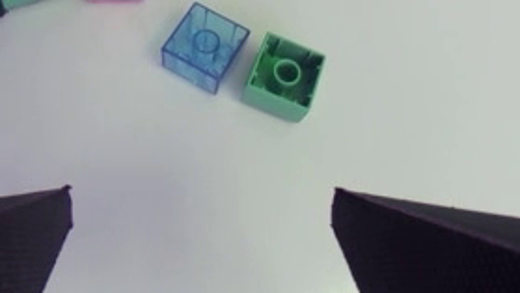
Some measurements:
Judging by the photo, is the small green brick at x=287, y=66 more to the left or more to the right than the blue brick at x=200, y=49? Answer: right
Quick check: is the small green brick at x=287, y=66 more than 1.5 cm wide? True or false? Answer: true
